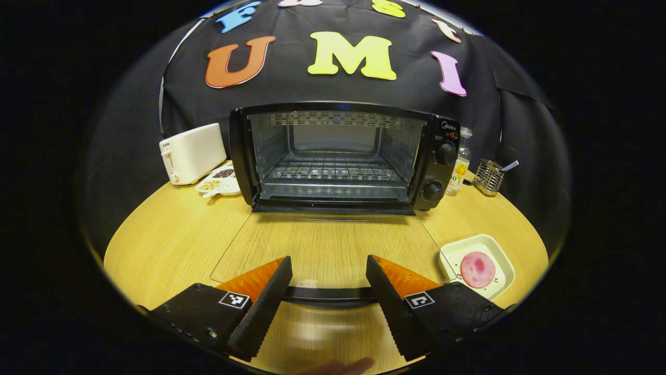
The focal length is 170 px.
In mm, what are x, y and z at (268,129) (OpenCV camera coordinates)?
(-108, -121, 257)

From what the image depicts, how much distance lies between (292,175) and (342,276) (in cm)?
21.6

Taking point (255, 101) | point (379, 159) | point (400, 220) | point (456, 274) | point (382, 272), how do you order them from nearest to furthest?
1. point (382, 272)
2. point (456, 274)
3. point (400, 220)
4. point (379, 159)
5. point (255, 101)

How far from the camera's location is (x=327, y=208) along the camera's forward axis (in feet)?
0.835

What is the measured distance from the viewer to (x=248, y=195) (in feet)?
0.782

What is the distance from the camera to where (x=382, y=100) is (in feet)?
1.639

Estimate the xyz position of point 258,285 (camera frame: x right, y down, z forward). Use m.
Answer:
(-0.050, 0.074, 0.089)

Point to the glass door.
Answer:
(323, 245)

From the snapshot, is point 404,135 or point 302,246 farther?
point 404,135

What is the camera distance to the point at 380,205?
254mm

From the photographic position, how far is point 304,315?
4.74 inches

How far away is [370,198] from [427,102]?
22.76 inches

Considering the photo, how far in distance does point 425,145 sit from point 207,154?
527 millimetres

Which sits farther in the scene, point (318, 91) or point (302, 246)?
point (318, 91)

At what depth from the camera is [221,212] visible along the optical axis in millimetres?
263

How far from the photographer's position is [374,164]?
1.208 feet

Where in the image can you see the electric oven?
(341,157)

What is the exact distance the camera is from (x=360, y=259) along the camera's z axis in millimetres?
192

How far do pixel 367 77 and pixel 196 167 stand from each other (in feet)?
2.102
